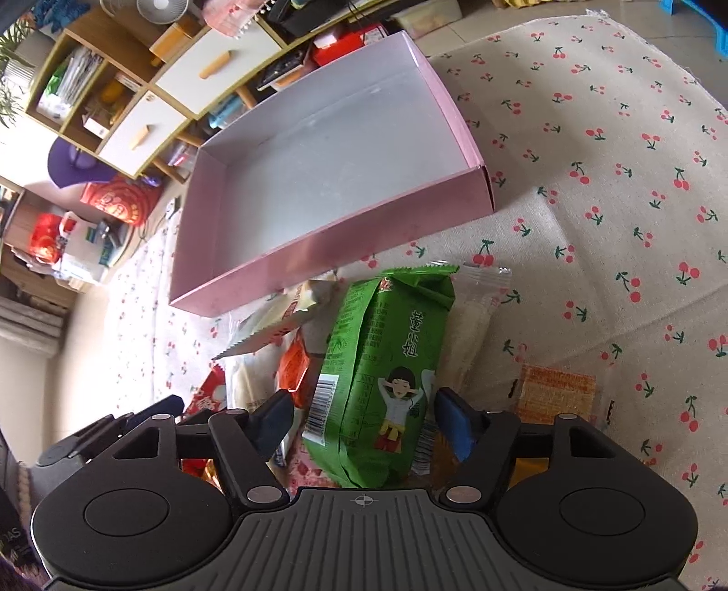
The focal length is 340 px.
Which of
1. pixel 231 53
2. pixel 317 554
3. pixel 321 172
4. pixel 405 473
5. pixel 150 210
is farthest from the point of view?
pixel 150 210

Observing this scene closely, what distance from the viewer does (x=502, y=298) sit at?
0.175 metres

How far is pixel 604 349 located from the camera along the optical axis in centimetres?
14.0

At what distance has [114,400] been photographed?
0.359 meters

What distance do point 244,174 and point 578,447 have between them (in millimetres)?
360

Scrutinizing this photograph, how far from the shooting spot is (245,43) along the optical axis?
0.683 m

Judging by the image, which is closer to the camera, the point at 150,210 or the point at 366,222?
the point at 366,222

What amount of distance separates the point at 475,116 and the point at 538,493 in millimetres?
250

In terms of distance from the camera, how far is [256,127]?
30.6cm

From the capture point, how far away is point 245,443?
75 millimetres

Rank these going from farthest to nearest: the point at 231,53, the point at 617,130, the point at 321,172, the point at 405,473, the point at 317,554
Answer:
the point at 231,53 → the point at 321,172 → the point at 617,130 → the point at 405,473 → the point at 317,554

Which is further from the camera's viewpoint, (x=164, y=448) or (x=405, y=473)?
(x=405, y=473)

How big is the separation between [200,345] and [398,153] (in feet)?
0.768

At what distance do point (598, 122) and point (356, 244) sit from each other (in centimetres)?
19.4

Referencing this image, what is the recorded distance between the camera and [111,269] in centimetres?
140.6

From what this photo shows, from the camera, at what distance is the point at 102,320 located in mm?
1355

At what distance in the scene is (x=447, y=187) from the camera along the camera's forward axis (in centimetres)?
16.6

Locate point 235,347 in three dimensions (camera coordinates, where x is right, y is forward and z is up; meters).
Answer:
(-0.070, 0.174, -0.018)

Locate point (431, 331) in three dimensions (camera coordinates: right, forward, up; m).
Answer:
(0.029, 0.148, -0.008)

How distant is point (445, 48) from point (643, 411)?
974 millimetres

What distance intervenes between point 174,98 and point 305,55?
1.409 ft

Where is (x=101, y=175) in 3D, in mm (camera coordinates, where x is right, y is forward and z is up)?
(-1050, 966, 552)

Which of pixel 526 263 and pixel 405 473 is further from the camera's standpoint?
pixel 526 263
